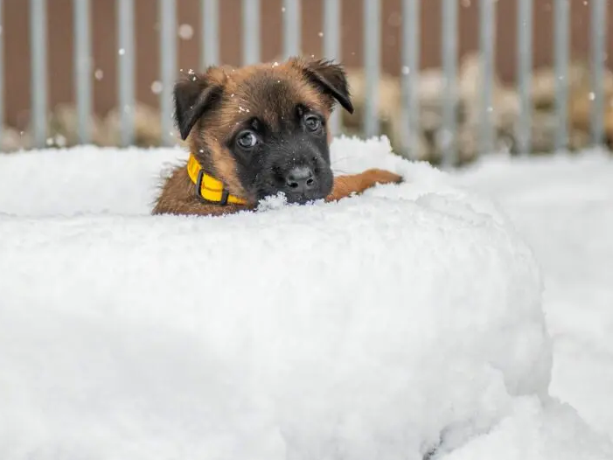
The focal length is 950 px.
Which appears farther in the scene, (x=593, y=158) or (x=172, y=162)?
(x=593, y=158)

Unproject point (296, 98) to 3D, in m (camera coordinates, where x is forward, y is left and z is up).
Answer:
(3.17, 0.03, 0.44)

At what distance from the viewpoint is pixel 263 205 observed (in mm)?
2939

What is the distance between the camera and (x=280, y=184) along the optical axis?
293 centimetres

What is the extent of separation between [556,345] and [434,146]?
4.11m

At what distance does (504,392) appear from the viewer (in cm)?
232

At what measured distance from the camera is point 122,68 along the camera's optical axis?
749 cm

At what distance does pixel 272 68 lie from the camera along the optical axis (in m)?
3.39

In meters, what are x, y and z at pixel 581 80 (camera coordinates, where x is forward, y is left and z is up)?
(8.08, -2.35, 1.27)

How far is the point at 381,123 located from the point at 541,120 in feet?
4.80

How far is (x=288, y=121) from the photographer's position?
312 cm

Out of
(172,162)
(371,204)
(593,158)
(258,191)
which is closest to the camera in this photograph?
(371,204)

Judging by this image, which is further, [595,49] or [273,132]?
[595,49]

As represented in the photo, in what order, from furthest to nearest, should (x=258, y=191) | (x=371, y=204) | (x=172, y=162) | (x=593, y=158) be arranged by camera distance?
1. (x=593, y=158)
2. (x=172, y=162)
3. (x=258, y=191)
4. (x=371, y=204)

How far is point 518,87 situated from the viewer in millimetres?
7862

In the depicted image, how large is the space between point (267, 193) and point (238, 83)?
1.49 feet

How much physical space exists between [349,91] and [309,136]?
0.30 metres

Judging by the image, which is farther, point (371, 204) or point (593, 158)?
point (593, 158)

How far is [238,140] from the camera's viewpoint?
10.2 ft

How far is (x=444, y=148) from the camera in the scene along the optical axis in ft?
25.8

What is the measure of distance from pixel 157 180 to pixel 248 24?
431 cm

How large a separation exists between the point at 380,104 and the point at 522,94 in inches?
46.0

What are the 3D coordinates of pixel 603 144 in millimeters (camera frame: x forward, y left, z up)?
(8233, -2593, 744)
